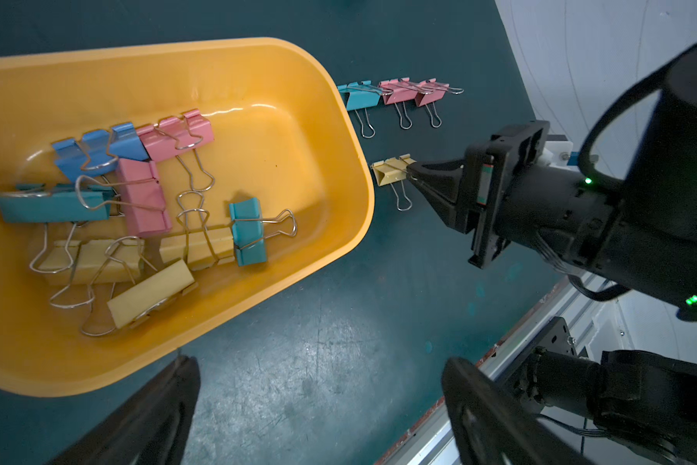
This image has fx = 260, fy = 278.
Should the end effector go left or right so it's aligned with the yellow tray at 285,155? left
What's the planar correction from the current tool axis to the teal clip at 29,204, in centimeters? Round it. left by 17 and up by 3
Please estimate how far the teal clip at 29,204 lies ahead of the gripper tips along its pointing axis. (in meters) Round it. 0.08
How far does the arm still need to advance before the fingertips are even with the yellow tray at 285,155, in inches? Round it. 7
